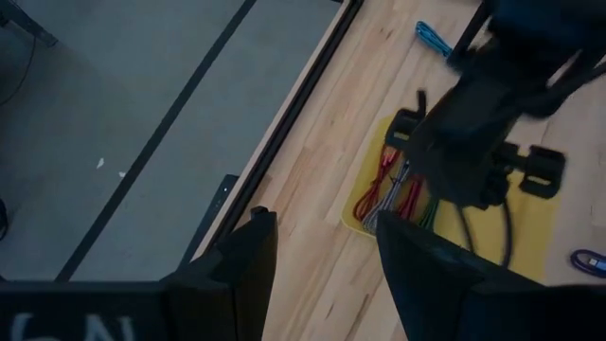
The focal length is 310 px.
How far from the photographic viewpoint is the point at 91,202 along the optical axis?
169.8 cm

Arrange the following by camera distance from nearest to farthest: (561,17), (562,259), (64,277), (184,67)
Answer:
(561,17), (562,259), (64,277), (184,67)

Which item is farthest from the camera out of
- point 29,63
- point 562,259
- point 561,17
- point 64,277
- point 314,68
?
point 29,63

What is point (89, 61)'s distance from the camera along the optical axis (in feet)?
6.878

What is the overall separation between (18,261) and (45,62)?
1.401 m

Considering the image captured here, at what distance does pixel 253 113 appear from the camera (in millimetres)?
1702

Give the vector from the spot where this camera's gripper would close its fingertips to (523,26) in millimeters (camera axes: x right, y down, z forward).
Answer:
(139, -120, 99)

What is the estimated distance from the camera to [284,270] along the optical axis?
494mm

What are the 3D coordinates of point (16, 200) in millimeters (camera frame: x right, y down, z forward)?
(-1713, 158, 1797)

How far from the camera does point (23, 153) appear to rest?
191.4 centimetres

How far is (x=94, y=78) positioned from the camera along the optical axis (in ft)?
6.666

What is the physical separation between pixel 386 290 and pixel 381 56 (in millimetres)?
430

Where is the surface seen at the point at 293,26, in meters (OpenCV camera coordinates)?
(-0.077, -0.898, 1.870)

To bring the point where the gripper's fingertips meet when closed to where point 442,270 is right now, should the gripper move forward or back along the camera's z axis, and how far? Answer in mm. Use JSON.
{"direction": "back", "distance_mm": 43}

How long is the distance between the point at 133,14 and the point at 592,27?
8.723ft

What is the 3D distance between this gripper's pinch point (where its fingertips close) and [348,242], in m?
0.396

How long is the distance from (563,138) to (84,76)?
2.546m

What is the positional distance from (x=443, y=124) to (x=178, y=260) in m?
1.527

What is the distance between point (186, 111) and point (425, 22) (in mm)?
1515

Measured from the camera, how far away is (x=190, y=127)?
68.88 inches

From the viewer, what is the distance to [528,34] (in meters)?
0.210

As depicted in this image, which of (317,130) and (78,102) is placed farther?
(78,102)

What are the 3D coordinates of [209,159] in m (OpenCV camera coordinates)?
(-0.517, -0.076, 1.652)

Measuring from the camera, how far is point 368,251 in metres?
0.480

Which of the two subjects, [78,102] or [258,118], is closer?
[258,118]

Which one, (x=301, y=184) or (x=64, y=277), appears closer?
(x=301, y=184)

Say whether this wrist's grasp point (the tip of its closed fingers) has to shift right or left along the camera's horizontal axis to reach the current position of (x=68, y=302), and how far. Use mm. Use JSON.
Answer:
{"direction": "left", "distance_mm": 36}
